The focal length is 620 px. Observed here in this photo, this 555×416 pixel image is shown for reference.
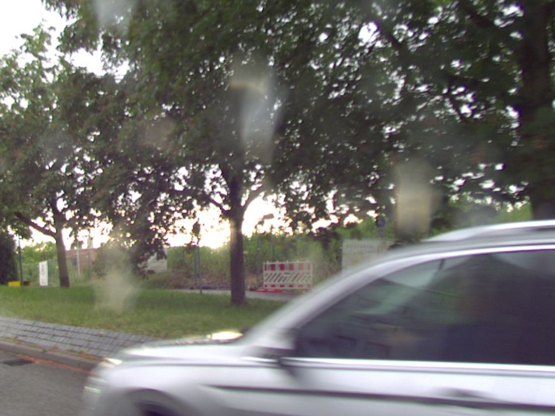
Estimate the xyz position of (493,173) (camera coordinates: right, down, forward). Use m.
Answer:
(2.31, -0.35, 7.27)

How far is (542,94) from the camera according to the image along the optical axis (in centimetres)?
893

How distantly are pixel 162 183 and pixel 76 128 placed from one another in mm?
6684

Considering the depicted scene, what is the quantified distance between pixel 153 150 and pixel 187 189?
7.55ft

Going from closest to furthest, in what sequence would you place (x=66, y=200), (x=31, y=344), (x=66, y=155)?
(x=31, y=344)
(x=66, y=200)
(x=66, y=155)

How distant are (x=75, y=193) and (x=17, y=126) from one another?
7.92ft

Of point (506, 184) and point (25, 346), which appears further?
point (25, 346)

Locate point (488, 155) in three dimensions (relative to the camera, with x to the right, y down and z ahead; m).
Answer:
(2.37, -0.57, 7.62)

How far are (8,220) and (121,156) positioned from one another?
9025mm

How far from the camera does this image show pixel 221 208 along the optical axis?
1694 centimetres

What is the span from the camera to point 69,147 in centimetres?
1694

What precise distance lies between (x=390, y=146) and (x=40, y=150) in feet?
35.7

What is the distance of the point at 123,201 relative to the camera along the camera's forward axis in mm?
13497

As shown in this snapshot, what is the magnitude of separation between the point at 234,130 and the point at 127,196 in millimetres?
4703

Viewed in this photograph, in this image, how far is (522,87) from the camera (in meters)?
8.10

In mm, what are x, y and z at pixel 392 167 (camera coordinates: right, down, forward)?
(1358, -475, 7861)

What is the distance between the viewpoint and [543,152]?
7894 mm

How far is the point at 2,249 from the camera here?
31923 millimetres

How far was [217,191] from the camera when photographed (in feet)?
45.0

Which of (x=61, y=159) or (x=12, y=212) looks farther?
(x=12, y=212)

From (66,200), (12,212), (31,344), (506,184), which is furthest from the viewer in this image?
(12,212)

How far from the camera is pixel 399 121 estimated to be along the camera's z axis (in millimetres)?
9308

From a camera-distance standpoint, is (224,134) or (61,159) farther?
(61,159)
